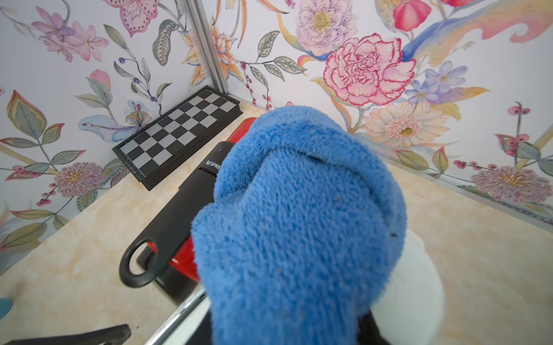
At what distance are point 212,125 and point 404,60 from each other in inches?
16.91

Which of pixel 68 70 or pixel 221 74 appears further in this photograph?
pixel 221 74

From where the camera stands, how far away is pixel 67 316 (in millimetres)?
322

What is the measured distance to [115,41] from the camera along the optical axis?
420mm

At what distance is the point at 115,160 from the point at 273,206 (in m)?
0.615

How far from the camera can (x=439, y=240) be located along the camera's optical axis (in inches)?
12.92

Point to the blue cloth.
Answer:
(299,224)

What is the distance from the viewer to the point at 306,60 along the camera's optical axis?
1.397 feet

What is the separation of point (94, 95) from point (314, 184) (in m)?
0.566

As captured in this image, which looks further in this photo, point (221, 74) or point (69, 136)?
point (221, 74)

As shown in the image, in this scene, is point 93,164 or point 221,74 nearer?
point 93,164

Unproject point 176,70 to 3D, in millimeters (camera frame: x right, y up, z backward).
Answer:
(-265, 251, -550)

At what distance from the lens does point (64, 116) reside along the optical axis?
15.89 inches

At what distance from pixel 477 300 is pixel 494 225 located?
0.134 m

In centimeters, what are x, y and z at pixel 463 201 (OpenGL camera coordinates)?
(36.3, -6.3, -36.2)

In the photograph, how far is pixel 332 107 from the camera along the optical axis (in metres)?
0.460

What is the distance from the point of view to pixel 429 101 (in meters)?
0.333

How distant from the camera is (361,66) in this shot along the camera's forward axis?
364 mm
